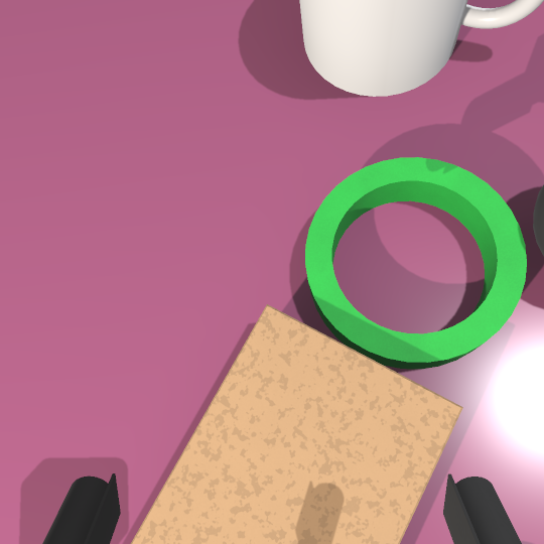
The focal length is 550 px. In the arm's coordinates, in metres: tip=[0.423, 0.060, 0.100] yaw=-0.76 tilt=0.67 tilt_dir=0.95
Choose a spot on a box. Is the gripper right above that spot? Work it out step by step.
Box: pixel (303, 448)
Where the gripper would land if it went straight down: (306, 472)
Gap right in the image ≈ -0.001 m
Gap up in the image ≈ 0.010 m
Image right, in the arm's axes = (cos(yaw), sin(yaw)) = (cos(-0.76), sin(-0.76)) = (0.725, -0.689)
Image up, in the arm's axes = (-sin(yaw), cos(yaw)) = (0.689, 0.725)
Move = gap right × image right + gap up × image up = -0.001 × (0.725, -0.689) + 0.010 × (0.689, 0.725) = (0.006, 0.008) m
New position = tip + move = (0.423, 0.060) + (0.006, 0.008) = (0.429, 0.068) m
Distance to move = √(0.006² + 0.008²) = 0.010 m
Lined up (within 0.02 m)? 0.010 < 0.02, so yes
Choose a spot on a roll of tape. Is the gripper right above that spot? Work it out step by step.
Roll of tape: pixel (444, 195)
Where the gripper would land if it went straight down: (306, 472)
Gap right in the image ≈ 0.070 m
Gap up in the image ≈ 0.130 m
Image right, in the arm's axes = (cos(yaw), sin(yaw)) = (cos(-0.76), sin(-0.76)) = (0.725, -0.689)
Image up, in the arm's axes = (-sin(yaw), cos(yaw)) = (0.689, 0.725)
Move = gap right × image right + gap up × image up = 0.070 × (0.725, -0.689) + 0.130 × (0.689, 0.725) = (0.140, 0.046) m
New position = tip + move = (0.423, 0.060) + (0.140, 0.046) = (0.563, 0.106) m
Distance to move = √(0.140² + 0.046²) = 0.147 m
Lined up (within 0.02 m)? 0.147 ≥ 0.02, so no
